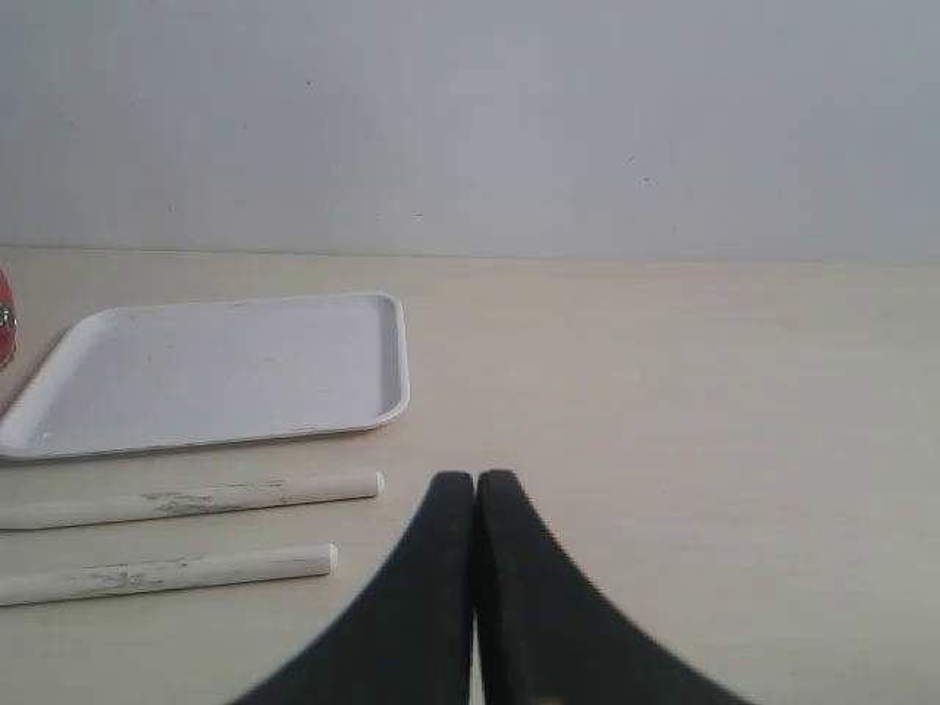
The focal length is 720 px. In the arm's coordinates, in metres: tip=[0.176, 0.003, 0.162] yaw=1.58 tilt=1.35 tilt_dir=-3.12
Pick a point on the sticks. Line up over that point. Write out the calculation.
Sticks: pixel (193, 500)
Going straight down, the gripper lands: below the picture
Gap right in the picture ≈ -0.160 m
Gap up in the picture ≈ 0.211 m
Picture right, in the arm's axes = (cos(yaw), sin(yaw)) = (cos(1.58), sin(1.58)) = (-0.009, 1.000)
Picture up, in the arm's axes = (-sin(yaw), cos(yaw)) = (-1.000, -0.009)
Move = gap right × picture right + gap up × picture up = -0.160 × (-0.009, 1.000) + 0.211 × (-1.000, -0.009) = (-0.210, -0.162) m
Goal = tip + move = (0.176, 0.003) + (-0.210, -0.162) = (-0.034, -0.159) m
Distance to move = √((-0.210)² + (-0.162)²) = 0.265 m
Lined up to begin with (within 0.02 m)? 0.265 ≥ 0.02, so no
